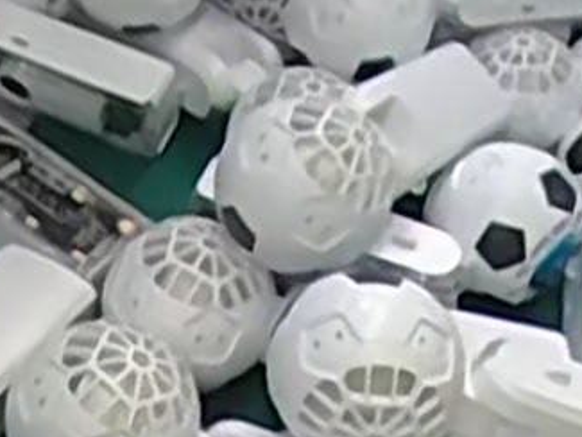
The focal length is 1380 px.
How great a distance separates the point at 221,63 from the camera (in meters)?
0.607

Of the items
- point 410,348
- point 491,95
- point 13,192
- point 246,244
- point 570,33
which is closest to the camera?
point 410,348

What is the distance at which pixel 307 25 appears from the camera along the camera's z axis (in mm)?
604

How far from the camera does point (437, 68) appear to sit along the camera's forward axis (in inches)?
22.66

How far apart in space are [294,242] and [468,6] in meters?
0.187

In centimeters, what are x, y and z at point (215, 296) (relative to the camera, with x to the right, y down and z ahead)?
(-2.7, 2.8, 49.0)

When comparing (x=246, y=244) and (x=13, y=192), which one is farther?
(x=13, y=192)

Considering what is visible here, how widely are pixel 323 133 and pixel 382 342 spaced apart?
82 mm

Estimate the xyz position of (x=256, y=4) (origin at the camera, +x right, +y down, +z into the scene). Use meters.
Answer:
(-0.016, -0.100, 0.640)

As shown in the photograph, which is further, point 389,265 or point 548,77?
point 548,77

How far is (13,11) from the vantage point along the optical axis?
23.51 inches

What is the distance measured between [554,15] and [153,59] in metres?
0.191

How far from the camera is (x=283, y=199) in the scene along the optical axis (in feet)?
1.556

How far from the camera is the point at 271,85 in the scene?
580mm

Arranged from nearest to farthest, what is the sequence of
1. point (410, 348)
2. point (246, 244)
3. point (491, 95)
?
point (410, 348)
point (246, 244)
point (491, 95)

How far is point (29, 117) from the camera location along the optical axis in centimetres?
62.2

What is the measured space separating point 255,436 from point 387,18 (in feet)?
0.695

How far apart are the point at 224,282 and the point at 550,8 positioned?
0.796 ft

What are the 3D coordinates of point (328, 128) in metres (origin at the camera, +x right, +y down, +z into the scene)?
(0.013, -0.031, 0.480)

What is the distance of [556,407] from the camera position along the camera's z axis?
1.511ft

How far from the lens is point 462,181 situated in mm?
560

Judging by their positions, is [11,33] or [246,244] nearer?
[246,244]

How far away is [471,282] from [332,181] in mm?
103
